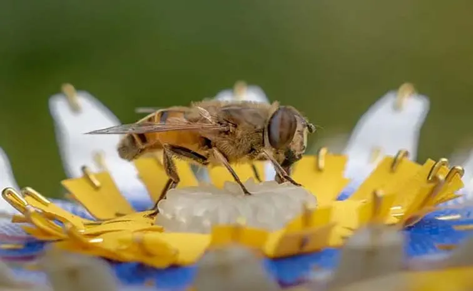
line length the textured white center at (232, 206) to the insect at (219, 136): 0.6 centimeters
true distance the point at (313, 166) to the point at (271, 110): 1.2 centimeters
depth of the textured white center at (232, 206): 8.4 centimeters
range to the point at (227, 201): 8.4 centimeters
